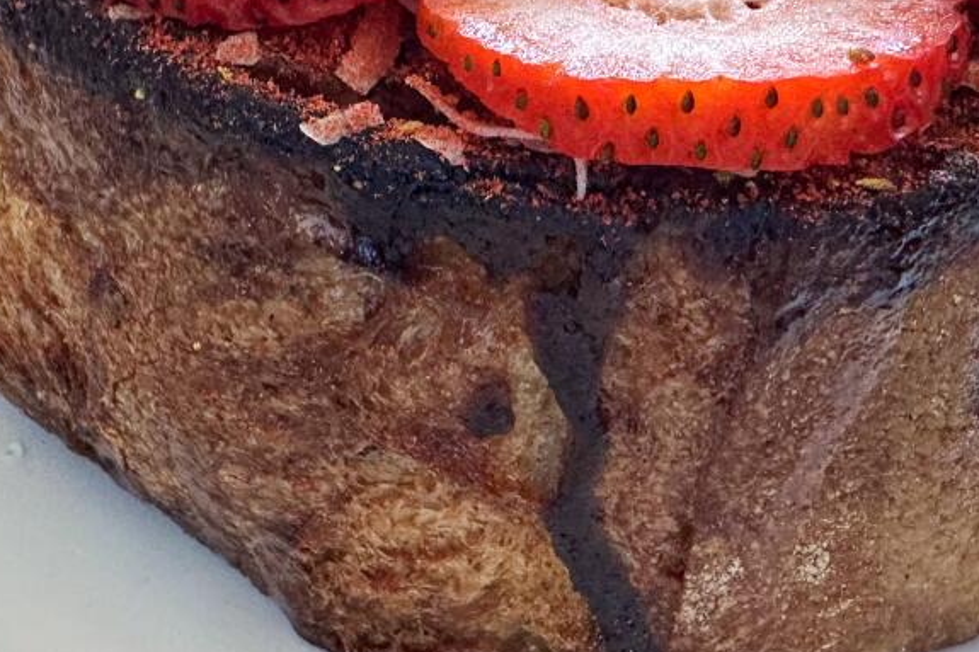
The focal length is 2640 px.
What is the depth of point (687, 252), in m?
0.210
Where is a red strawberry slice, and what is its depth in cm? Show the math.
Position in the image: (698, 26)
Endpoints: (417, 9), (964, 38)
Span in the image = √((964 - 417)² + (38 - 9)²) = 548 px
Real span ≈ 4.4 cm
Depth = focal length × real span / span in the image = 2640 × 4.4 / 548 = 21.2 cm
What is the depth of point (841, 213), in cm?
20.8
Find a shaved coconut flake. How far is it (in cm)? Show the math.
Position in the image: (487, 130)
Endpoints: (402, 82), (584, 181)
Span in the image = √((584 - 402)² + (181 - 82)²) = 207 px
Real span ≈ 1.7 cm
Depth = focal length × real span / span in the image = 2640 × 1.7 / 207 = 21.7 cm
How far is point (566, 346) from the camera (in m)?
0.217
